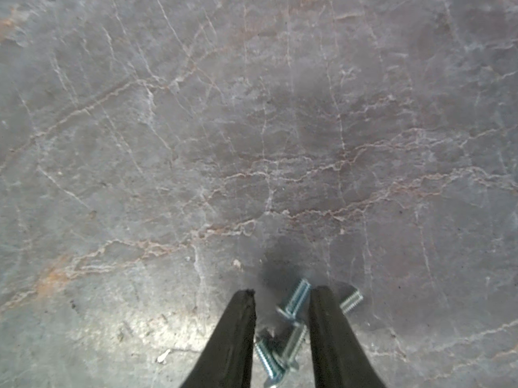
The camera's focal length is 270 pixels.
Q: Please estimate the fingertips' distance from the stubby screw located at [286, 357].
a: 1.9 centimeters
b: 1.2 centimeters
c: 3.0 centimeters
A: c
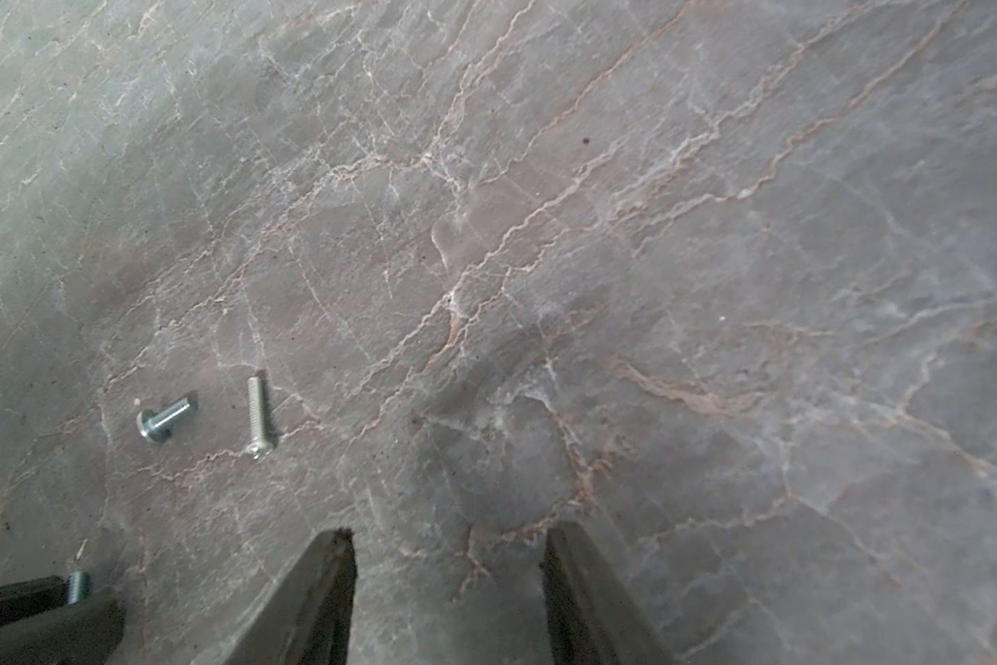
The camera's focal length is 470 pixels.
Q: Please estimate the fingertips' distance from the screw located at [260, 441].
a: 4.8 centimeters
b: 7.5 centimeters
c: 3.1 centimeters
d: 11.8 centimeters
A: b
